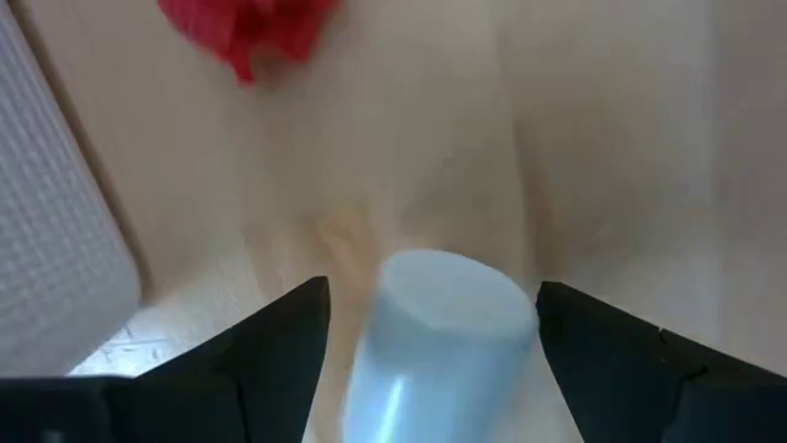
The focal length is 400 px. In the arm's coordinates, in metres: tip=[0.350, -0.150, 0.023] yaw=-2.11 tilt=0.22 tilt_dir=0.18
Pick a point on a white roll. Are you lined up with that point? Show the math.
White roll: pixel (437, 332)
Spot straight below the gripper: (433, 294)
Error right in the image ~ 0.002 m
Error up in the image ~ -0.003 m
Image right, in the arm's axes = (cos(yaw), sin(yaw)) = (cos(-2.11), sin(-2.11)) = (-0.513, -0.858)
Image up, in the arm's axes = (-sin(yaw), cos(yaw)) = (0.858, -0.513)
Move = error right * image right + error up * image up = 0.002 * (-0.513, -0.858) + (-0.003) * (0.858, -0.513) = (-0.004, 0.000) m
Goal = tip + move = (0.350, -0.150) + (-0.004, 0.000) = (0.346, -0.150) m
Length of the move = sqrt((-0.004)**2 + 0.000**2) = 0.004 m
Lined up (within 0.02 m)? 0.004 < 0.02, so yes
